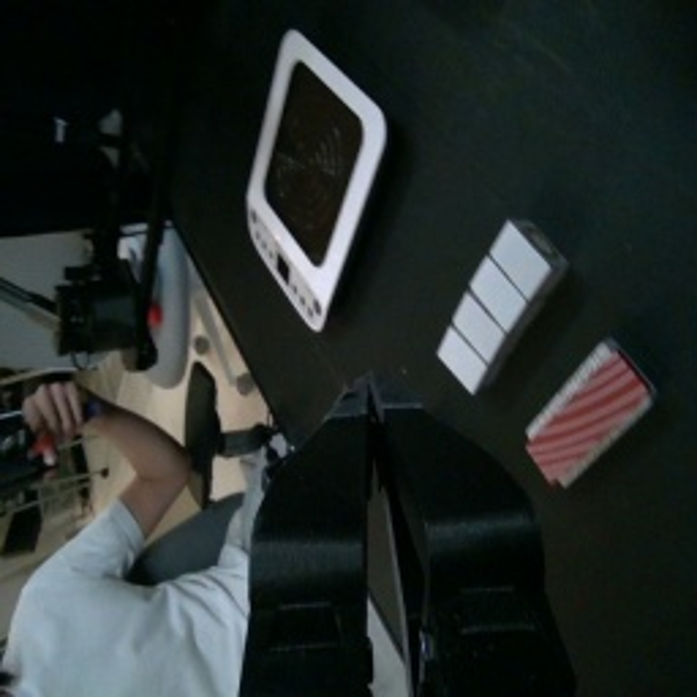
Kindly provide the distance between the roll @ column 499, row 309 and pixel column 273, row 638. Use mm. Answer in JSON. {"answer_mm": 263}
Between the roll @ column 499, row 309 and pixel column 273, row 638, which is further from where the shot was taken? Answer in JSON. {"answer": "roll @ column 499, row 309"}
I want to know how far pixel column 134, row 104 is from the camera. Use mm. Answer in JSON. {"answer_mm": 801}
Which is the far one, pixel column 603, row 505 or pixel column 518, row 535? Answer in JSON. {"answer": "pixel column 603, row 505"}
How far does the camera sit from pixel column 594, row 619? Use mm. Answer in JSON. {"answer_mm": 298}
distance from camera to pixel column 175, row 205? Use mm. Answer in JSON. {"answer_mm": 711}
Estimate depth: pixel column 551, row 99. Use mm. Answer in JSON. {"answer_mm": 291}
